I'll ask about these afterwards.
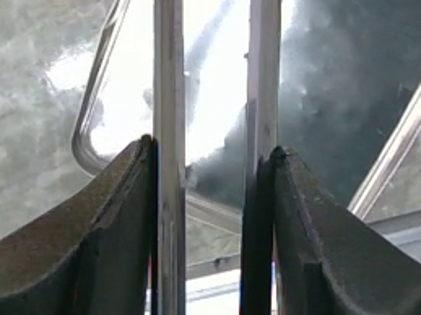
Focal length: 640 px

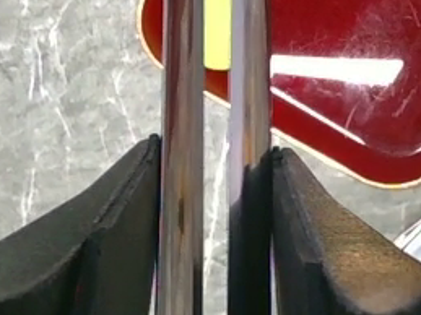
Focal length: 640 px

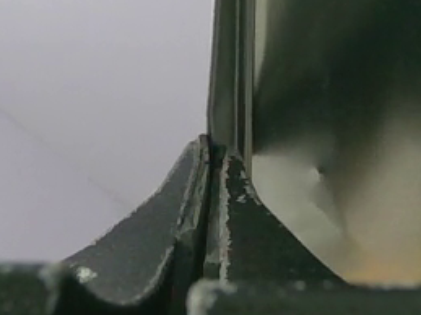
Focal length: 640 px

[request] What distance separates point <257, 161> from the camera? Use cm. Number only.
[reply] 16.6
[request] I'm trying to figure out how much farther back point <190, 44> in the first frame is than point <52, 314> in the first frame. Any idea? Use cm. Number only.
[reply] 29.6
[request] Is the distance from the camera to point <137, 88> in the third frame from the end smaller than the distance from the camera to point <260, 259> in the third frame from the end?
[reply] no
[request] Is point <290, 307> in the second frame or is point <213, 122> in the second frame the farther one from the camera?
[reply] point <213, 122> in the second frame
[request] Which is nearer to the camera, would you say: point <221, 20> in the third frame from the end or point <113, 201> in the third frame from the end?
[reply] point <113, 201> in the third frame from the end
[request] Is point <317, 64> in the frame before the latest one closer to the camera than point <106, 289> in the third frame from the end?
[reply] no
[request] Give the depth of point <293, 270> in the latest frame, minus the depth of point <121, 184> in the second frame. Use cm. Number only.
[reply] -3.5
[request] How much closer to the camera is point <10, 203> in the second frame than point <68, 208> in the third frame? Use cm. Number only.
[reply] 36.0
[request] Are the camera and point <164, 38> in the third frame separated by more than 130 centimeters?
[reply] no
